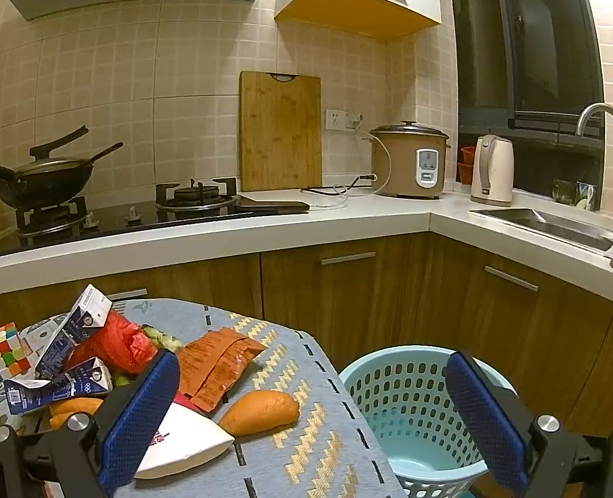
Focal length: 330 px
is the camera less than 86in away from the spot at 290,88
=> Yep.
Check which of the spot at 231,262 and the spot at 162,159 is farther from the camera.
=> The spot at 162,159.
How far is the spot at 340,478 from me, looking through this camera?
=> Approximately 8.6in.
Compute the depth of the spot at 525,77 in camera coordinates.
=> Approximately 38.0in.
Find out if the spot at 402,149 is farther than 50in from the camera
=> Nope.
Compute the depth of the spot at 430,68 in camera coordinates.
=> Approximately 45.5in.
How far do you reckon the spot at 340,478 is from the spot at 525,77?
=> Approximately 57.2in.
